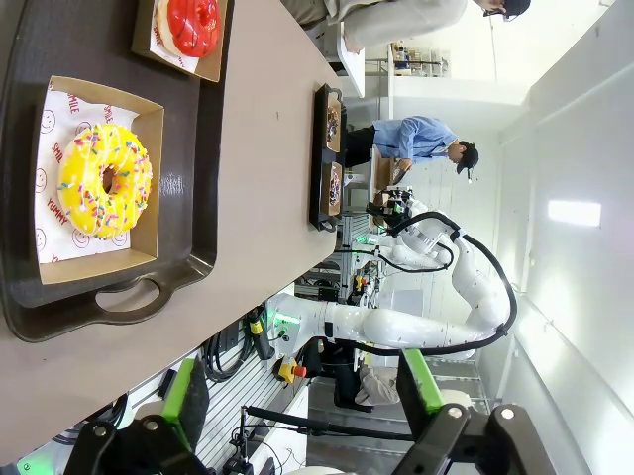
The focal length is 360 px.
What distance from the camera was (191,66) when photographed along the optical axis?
360 mm

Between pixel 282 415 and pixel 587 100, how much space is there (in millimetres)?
3506

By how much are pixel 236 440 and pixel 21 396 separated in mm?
756

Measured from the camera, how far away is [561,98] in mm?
2893

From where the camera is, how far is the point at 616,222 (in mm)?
2052

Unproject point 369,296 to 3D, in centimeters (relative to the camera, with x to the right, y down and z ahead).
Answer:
(50.4, 44.3, 303.4)

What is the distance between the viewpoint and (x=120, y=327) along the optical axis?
0.316 metres

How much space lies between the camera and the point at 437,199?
185.54 inches

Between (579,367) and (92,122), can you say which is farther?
(579,367)

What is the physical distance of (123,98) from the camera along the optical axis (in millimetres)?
255

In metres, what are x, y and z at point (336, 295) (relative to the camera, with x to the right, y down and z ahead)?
(0.198, 0.385, 2.705)

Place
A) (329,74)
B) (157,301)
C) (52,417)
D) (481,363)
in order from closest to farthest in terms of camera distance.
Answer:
(52,417) < (157,301) < (329,74) < (481,363)

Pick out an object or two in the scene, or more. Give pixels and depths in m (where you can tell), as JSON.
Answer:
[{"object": "yellow donut", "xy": [105, 181]}, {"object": "red donut", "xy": [192, 22], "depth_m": 0.311}]

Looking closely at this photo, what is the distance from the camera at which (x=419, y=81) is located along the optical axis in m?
4.002

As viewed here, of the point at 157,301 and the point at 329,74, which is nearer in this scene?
the point at 157,301

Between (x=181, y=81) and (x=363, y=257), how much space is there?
2466 millimetres

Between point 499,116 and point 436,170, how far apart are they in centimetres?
117.0

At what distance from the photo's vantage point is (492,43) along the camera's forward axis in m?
3.783
